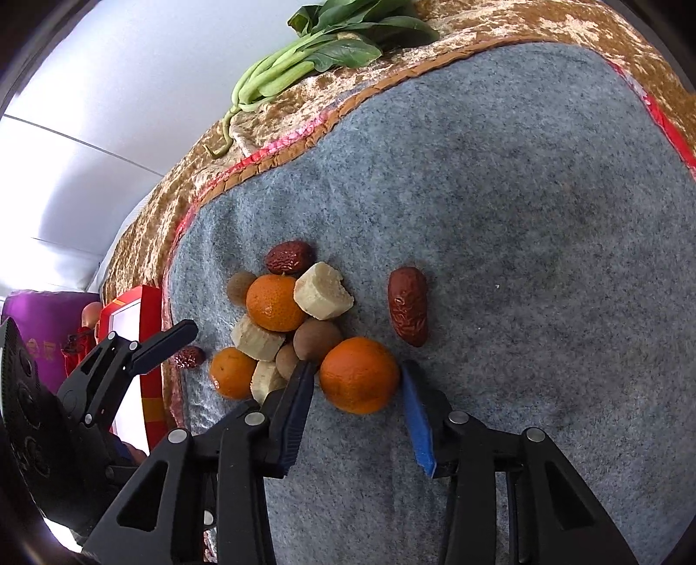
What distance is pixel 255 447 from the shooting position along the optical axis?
0.066m

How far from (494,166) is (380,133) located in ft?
0.189

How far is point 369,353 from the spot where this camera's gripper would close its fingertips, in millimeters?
28

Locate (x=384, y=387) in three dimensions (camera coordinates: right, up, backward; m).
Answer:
(0.012, -0.036, -0.102)

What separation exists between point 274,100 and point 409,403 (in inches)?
10.28

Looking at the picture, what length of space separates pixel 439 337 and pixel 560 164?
0.319 ft

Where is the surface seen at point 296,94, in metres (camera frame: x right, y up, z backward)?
(-0.051, 0.176, -0.179)

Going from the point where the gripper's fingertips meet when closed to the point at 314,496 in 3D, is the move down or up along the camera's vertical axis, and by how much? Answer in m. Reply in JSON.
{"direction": "down", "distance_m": 0.075}

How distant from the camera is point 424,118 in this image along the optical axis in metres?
0.107

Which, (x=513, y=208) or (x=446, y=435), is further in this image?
(x=513, y=208)

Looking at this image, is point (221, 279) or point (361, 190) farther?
point (221, 279)

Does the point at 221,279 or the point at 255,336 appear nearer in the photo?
the point at 255,336

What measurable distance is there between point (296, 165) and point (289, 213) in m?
0.032

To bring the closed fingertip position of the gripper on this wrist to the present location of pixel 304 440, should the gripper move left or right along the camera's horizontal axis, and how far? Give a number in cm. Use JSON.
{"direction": "left", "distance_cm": 2.9}

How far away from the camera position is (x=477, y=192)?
101 millimetres

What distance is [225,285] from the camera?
172 mm

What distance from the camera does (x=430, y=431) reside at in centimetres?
7.3

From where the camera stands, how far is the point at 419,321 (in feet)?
0.340

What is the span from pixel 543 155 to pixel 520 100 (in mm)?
35

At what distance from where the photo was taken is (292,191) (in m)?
0.149

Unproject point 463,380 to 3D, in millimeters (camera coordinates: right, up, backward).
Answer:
(44, -34, -99)

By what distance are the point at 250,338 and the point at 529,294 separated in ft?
0.449

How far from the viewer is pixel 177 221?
0.219 meters

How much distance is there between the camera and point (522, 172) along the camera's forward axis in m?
0.091

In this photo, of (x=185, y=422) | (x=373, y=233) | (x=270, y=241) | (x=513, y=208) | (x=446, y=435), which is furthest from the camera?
(x=185, y=422)

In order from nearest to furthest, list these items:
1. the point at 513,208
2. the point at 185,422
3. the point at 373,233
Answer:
the point at 513,208, the point at 373,233, the point at 185,422

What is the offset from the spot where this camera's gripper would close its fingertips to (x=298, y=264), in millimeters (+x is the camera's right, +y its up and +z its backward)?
(-31, 54, -10)
